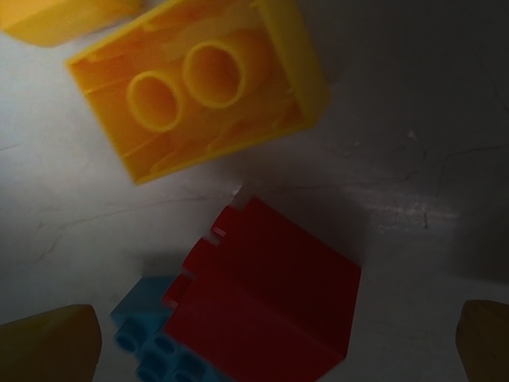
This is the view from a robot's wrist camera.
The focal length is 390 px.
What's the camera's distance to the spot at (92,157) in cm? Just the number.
12.7

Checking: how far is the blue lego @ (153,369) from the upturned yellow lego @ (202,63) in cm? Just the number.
10.5

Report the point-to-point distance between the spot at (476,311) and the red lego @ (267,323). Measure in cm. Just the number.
4.7

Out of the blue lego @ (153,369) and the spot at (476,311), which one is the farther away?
blue lego @ (153,369)

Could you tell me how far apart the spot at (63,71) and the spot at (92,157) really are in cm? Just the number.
2.7

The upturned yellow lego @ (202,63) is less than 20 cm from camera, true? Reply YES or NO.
YES

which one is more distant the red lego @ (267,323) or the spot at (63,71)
spot at (63,71)

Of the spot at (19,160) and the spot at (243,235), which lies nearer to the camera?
spot at (243,235)

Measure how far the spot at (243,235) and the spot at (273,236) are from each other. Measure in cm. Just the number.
0.9

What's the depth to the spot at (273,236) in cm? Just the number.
10.4

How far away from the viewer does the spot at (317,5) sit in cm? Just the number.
8.2

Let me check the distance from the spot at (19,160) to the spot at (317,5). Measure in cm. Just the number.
11.7

